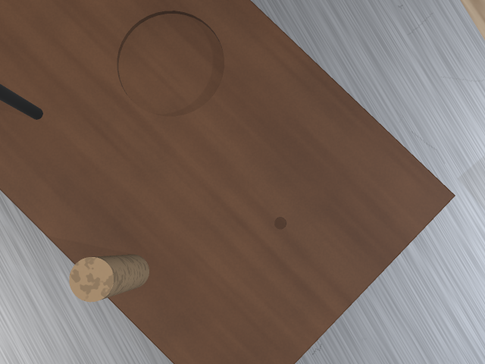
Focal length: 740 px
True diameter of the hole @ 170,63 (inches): 1.7
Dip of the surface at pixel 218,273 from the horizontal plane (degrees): 0
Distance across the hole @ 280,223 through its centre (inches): 0.2
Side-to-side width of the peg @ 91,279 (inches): 0.5
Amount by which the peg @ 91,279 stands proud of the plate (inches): 2.7
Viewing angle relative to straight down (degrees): 5
